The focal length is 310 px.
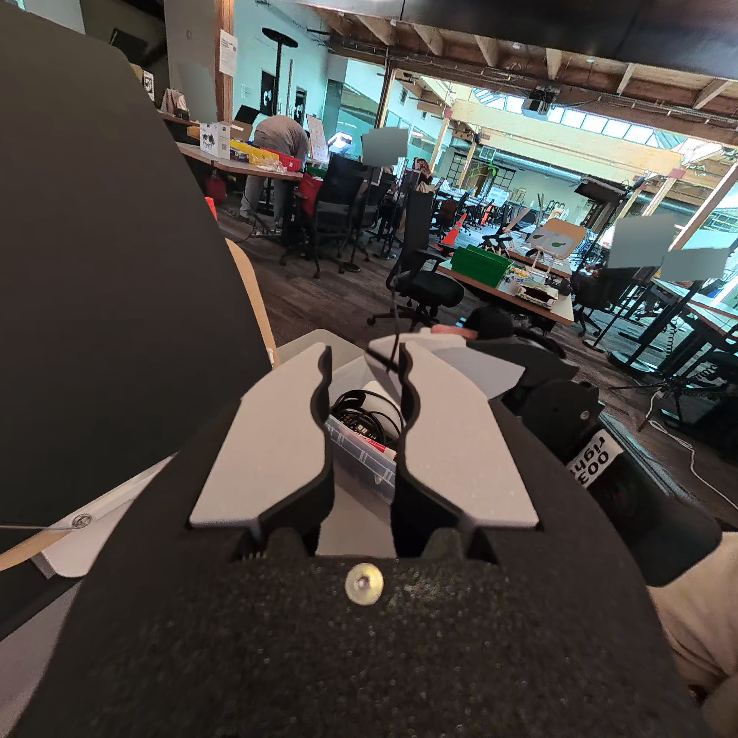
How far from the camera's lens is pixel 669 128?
191.43 inches

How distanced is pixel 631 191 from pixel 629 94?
1649mm

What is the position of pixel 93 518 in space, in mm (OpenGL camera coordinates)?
(-233, -127, -263)

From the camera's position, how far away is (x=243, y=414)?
0.088 metres

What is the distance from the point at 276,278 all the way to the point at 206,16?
5.398 metres

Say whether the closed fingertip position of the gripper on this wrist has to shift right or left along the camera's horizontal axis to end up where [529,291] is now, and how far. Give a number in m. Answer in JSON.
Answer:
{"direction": "right", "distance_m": 0.825}

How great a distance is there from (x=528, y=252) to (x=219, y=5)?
5.221 metres

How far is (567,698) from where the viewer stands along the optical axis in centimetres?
3.9

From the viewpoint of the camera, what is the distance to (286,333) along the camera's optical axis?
2.092m

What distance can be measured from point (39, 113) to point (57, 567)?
0.443 m

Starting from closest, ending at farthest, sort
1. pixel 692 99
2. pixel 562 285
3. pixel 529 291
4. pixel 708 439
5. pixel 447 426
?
pixel 447 426 < pixel 529 291 < pixel 562 285 < pixel 708 439 < pixel 692 99

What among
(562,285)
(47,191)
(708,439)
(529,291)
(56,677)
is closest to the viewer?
(56,677)

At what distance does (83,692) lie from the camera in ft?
0.133

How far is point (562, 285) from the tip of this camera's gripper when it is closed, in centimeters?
226.6

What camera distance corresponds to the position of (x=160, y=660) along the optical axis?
0.041 m

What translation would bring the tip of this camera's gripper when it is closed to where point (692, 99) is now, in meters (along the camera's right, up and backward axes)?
(4.876, 4.043, -4.517)

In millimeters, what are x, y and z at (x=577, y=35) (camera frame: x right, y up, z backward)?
(1933, 3082, -2865)

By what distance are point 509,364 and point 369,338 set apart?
85.76 inches

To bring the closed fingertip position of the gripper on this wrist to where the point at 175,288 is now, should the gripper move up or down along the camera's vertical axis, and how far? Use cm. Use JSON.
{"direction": "up", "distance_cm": 7.7}

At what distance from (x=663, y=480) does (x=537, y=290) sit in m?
1.685

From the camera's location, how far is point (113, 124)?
321 millimetres

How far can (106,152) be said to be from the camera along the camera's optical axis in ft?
1.010

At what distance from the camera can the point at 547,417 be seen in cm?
19.4

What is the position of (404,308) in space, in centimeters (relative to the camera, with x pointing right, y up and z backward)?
(30.5, 52.1, -268.1)

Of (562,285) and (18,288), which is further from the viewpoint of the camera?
(562,285)

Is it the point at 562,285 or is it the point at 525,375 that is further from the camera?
the point at 562,285

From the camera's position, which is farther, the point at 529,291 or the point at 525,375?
the point at 529,291
